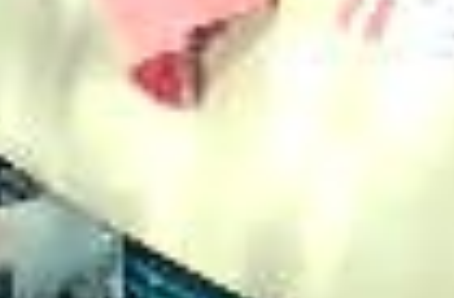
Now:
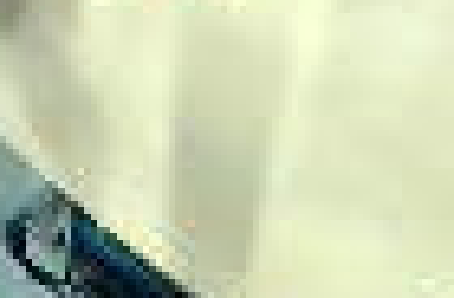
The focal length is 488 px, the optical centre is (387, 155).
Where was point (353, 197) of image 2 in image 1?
[389, 196]
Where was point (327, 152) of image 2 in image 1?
[370, 167]
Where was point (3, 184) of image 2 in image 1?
[70, 244]
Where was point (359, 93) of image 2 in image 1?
[391, 126]
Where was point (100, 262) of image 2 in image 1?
out of view
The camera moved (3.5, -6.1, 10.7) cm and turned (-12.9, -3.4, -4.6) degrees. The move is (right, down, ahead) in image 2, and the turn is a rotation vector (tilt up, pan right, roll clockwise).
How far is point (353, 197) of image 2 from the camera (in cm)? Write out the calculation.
Match in image 1: (389, 196)
Lens distortion: small
With the camera's turn undone = (389, 196) rotated by (12.9, 3.4, 4.6) degrees = (419, 87)
Shift in y = 87 − 197 = -110 px
Pixels from centre = 87 − 155 = -68 px
Depth = (focal length × move down − pixels from centre × move ahead) ÷ shift = (488 × (-6.1) − (-68) × 10.7) ÷ (-110) = (-2976.8 − (-727.6)) ÷ (-110) = -2249.2 ÷ (-110) = 20.4 cm
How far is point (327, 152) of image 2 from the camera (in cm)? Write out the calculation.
Match in image 1: (370, 167)
Lens distortion: small
With the camera's turn undone = (370, 167) rotated by (12.9, 3.4, 4.6) degrees = (403, 56)
Shift in y = 56 − 152 = -96 px
Pixels from centre = 56 − 155 = -99 px
Depth = (focal length × move down − pixels from centre × move ahead) ÷ shift = (488 × (-6.1) − (-99) × 10.7) ÷ (-96) = (-2976.8 − (-1059.3)) ÷ (-96) = -1917.5 ÷ (-96) = 20.0 cm
